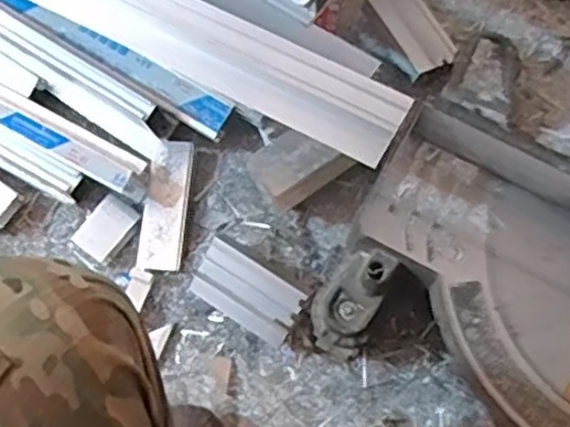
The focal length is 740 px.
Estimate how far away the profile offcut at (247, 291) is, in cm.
73.0
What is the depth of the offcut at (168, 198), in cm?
78.6
